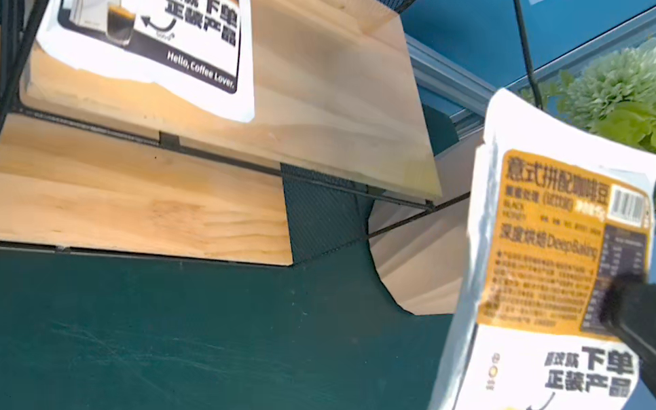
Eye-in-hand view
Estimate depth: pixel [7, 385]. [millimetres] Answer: 238 mm
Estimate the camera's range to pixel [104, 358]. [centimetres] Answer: 28.6 cm
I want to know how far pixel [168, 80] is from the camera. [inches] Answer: 6.8 in
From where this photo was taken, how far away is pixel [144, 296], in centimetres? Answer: 32.1 cm
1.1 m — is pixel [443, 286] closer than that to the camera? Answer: yes
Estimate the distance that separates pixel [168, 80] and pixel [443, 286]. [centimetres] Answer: 38.6 cm
